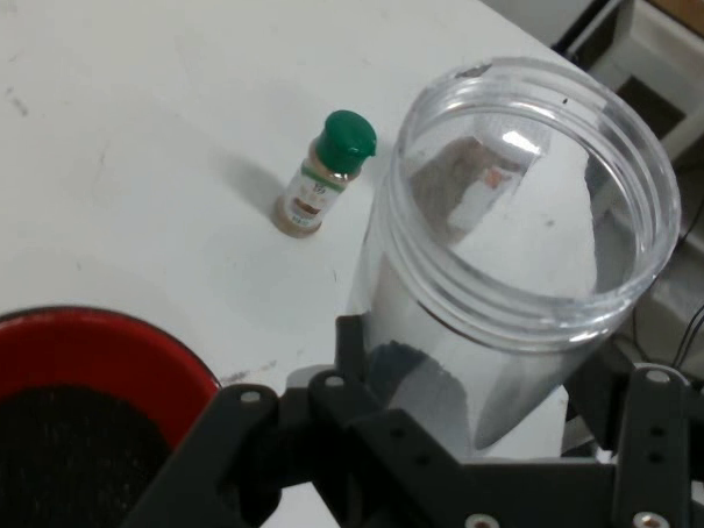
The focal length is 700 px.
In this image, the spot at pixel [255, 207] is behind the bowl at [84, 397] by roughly 14 cm.
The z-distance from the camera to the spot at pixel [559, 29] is 110 cm.
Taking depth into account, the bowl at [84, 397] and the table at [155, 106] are 24 cm apart.
